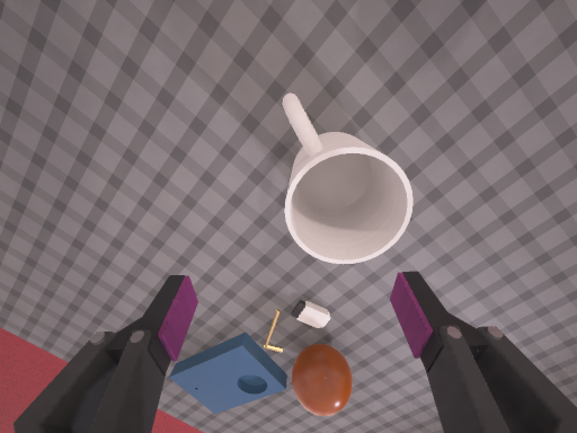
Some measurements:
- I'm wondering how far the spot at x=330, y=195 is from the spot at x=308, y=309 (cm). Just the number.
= 13.5
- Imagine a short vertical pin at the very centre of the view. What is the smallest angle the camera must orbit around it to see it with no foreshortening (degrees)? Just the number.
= 66
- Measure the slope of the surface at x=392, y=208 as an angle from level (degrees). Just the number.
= 90
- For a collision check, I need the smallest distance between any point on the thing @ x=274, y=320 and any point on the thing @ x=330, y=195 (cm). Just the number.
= 13.6
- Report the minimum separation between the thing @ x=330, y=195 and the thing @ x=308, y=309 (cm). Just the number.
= 11.2
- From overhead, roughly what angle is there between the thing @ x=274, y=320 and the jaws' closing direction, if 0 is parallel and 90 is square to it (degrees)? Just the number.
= 72
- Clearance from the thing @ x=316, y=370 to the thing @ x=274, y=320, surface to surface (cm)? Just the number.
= 2.2
